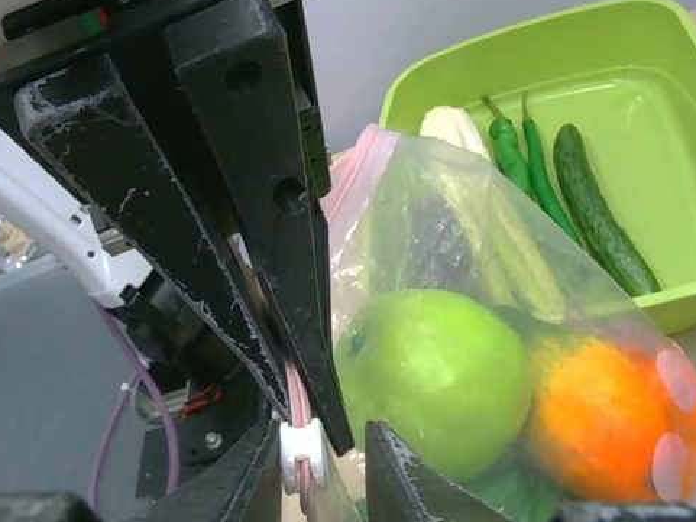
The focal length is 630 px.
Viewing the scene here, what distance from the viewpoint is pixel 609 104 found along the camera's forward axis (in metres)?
0.619

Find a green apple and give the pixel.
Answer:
(434, 362)

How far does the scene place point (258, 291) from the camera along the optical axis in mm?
160

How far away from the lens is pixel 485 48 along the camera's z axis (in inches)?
25.44

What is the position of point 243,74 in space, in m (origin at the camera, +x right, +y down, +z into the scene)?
(-0.021, -0.038, 0.127)

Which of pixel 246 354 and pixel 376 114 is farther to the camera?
pixel 376 114

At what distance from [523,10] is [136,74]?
0.647 meters

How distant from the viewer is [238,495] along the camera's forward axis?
0.291 feet

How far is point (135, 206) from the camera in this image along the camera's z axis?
0.446 feet

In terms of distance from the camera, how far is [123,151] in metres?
0.126

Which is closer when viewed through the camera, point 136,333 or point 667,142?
point 136,333

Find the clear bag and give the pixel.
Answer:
(459, 211)

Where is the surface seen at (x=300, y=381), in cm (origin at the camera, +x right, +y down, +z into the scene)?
(-1.3, 3.2, 16.7)

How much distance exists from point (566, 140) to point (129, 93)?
51.7 centimetres

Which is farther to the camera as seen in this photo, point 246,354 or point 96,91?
point 246,354

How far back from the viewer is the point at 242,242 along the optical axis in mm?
159

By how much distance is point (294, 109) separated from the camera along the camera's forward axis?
13.4 centimetres

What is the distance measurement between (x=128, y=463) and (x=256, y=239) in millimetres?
496

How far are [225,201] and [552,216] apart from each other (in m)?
0.446
